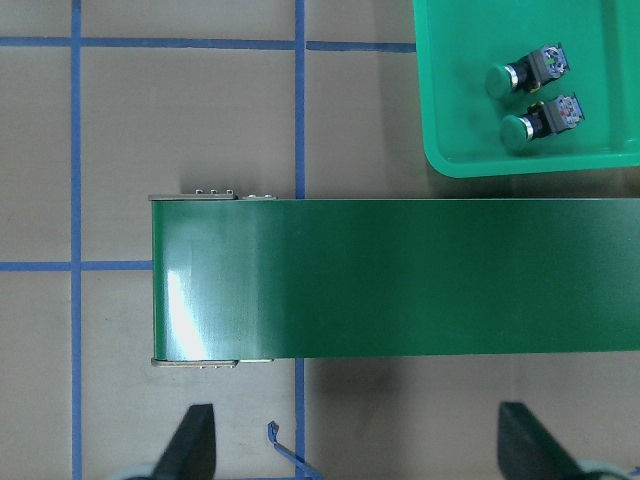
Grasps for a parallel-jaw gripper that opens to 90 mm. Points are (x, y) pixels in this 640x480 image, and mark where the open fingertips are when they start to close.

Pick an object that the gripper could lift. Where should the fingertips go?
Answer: [[515, 56], [535, 97]]

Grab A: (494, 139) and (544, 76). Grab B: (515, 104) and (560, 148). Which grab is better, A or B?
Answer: B

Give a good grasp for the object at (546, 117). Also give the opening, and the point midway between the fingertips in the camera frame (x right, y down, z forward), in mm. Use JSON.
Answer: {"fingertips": [[526, 98], [546, 147]], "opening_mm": 58, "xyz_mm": [234, -129, 509]}

